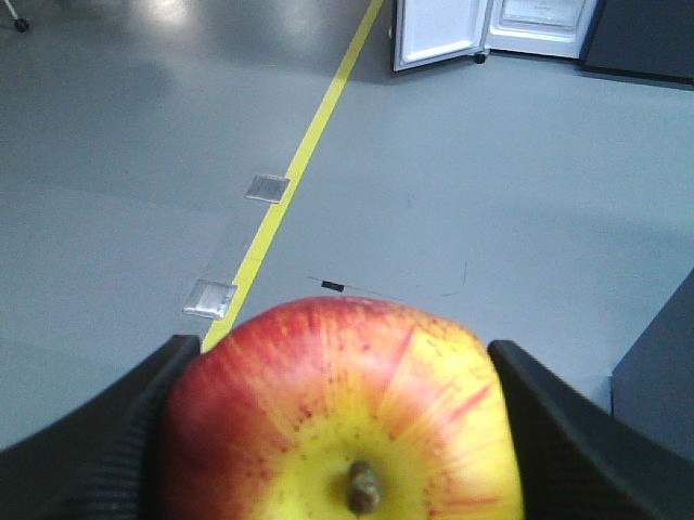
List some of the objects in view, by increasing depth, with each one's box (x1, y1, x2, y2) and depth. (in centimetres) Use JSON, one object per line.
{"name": "dark gray cabinet", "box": [612, 271, 694, 460], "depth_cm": 103.7}
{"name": "metal floor plate", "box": [183, 280, 236, 320], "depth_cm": 147.4}
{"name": "metal floor plate", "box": [245, 174, 290, 204], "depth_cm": 174.7}
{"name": "dark gray cabinet", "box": [582, 0, 694, 80], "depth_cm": 192.2}
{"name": "white open refrigerator", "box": [391, 0, 599, 72], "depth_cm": 196.1}
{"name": "black caster wheel", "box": [14, 18, 29, 32], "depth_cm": 245.1}

